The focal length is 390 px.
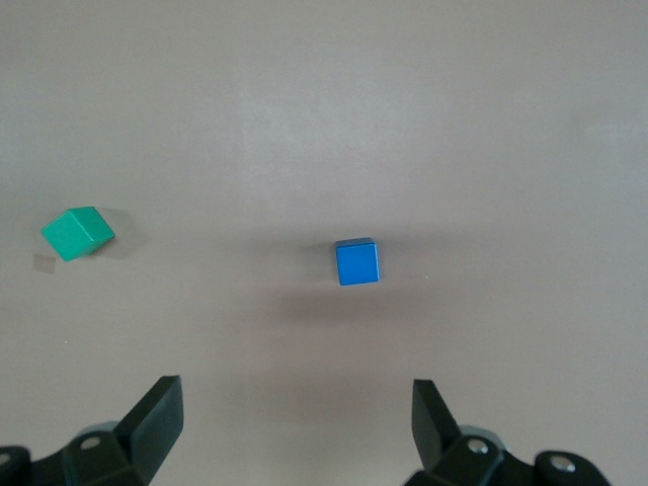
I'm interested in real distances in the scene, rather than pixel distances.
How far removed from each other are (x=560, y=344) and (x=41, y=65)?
2.593 ft

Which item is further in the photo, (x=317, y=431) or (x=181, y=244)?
(x=317, y=431)

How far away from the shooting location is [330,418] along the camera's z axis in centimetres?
57.5

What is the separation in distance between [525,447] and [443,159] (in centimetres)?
44.6

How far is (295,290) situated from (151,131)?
0.28 m

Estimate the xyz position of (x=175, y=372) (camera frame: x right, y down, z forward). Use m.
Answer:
(-0.218, 0.184, 0.564)

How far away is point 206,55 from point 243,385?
450 millimetres

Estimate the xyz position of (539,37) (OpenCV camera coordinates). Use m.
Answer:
(0.266, -0.258, 0.485)

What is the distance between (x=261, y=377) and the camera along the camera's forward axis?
0.56 m

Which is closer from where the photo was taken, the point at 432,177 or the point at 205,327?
the point at 432,177

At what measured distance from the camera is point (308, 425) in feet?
1.89

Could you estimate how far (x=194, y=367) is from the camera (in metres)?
0.56

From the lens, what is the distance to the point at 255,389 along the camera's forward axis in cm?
56.8

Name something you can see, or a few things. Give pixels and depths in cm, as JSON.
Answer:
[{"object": "blue block", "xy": [356, 261], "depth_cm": 48.3}]

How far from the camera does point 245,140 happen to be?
0.51 meters

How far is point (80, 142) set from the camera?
1.669 ft

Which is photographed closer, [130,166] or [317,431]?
[130,166]

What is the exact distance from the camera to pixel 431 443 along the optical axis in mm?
121
